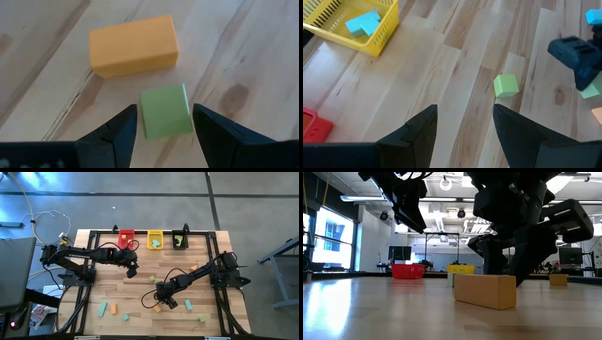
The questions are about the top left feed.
The estimated width of the small light-green foam cube @ (x=166, y=111) is 3 centimeters.
